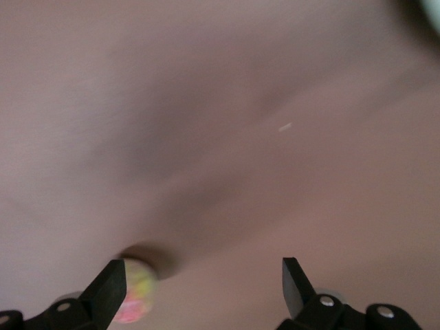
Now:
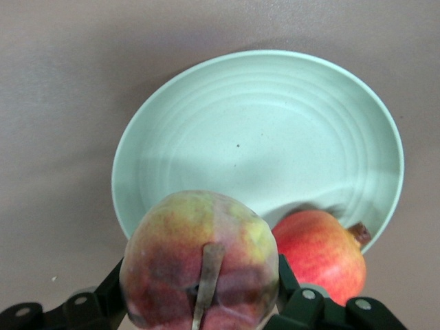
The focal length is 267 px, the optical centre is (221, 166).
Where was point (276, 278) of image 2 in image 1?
on the gripper
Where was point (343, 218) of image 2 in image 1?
out of view
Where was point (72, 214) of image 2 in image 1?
[313, 25]
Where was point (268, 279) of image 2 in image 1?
moved
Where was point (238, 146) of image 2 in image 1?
out of view
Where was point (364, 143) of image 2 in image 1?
out of view
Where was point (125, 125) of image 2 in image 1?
out of view
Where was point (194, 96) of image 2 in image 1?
out of view
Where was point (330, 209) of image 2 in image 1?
out of view
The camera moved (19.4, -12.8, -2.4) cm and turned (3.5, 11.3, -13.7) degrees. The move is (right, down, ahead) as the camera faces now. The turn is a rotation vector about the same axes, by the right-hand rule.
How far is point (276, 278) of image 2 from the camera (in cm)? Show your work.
Same point in image 1: it moves with the camera, so can't triangulate
Estimated depth ≈ 12.3 cm
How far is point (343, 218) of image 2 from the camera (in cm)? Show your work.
Same point in image 1: out of view, so can't triangulate
Estimated depth ≈ 23.8 cm
